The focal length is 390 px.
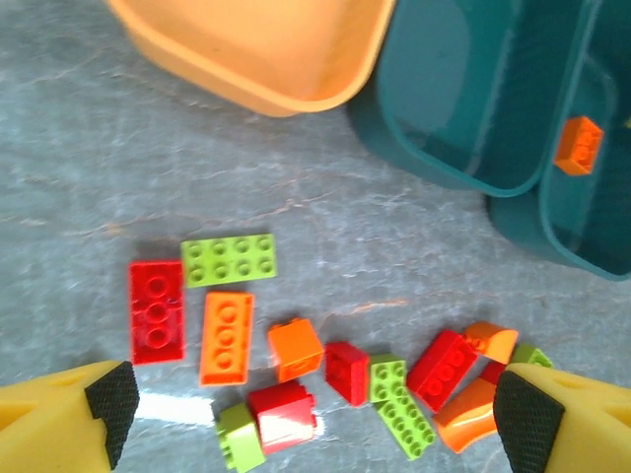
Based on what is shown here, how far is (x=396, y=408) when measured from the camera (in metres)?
0.327

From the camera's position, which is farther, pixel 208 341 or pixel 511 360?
pixel 511 360

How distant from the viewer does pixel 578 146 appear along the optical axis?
38.2 cm

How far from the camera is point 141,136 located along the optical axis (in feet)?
0.836

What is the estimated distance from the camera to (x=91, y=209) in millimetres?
245

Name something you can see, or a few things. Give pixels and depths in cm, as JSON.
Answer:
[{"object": "orange lego", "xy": [225, 338], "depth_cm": 27.1}, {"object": "red lego", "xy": [156, 310], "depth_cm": 24.3}]

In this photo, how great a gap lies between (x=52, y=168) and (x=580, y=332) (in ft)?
1.706

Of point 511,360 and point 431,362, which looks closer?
point 431,362

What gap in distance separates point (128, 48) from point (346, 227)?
0.648 feet

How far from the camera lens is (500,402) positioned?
0.092 metres

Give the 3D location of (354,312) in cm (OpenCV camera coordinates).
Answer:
(3.6, 6.2, 32.0)

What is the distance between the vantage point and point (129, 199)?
0.254 metres

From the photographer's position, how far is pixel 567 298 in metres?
0.419

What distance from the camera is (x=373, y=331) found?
0.327 metres

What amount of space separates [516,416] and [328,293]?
22.7 centimetres

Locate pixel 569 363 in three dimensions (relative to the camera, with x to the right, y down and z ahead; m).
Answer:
(0.286, 0.139, 0.424)

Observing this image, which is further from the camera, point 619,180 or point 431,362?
point 619,180

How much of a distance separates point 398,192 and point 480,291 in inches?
5.18
